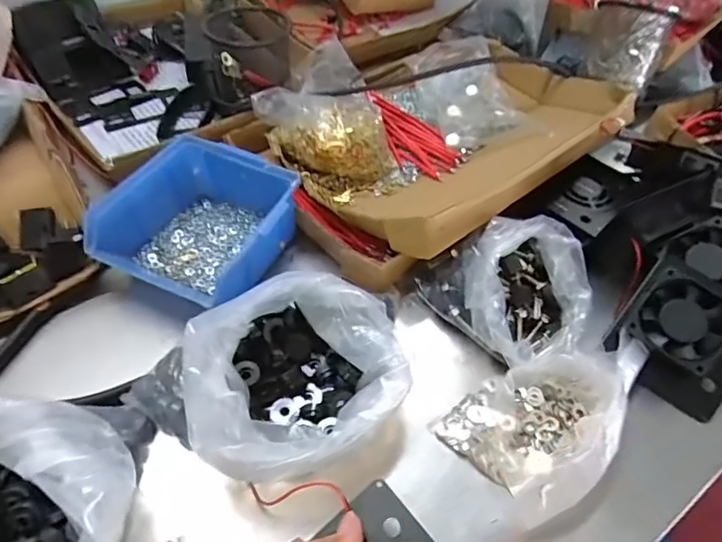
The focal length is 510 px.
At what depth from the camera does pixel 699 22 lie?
695 millimetres

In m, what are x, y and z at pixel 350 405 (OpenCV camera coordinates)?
(-0.007, 0.088, 0.336)

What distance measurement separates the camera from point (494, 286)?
1.191ft

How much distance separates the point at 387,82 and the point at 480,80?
114 millimetres

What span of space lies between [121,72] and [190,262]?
326mm

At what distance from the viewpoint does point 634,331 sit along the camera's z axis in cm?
37.5

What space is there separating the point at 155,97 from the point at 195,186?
0.598ft

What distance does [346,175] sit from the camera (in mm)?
500

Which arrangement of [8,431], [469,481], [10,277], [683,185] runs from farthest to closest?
[683,185] → [10,277] → [469,481] → [8,431]

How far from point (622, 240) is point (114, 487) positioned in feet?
1.347

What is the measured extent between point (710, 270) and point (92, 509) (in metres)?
0.456

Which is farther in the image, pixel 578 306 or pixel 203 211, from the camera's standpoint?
pixel 203 211

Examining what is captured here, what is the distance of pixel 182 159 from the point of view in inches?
17.77

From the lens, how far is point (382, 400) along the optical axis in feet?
1.057

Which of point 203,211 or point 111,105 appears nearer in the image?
point 203,211

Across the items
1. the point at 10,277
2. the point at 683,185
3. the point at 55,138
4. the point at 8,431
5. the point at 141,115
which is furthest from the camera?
the point at 141,115

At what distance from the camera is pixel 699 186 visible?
1.473ft

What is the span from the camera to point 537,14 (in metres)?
0.676

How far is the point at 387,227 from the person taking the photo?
15.75 inches

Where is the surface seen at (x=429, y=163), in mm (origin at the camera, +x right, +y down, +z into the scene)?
(69, -107, 514)

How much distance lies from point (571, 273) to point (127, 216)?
0.353m

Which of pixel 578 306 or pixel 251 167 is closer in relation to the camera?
pixel 578 306

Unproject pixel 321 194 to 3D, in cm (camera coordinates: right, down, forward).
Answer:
(-3.7, -7.2, 48.4)
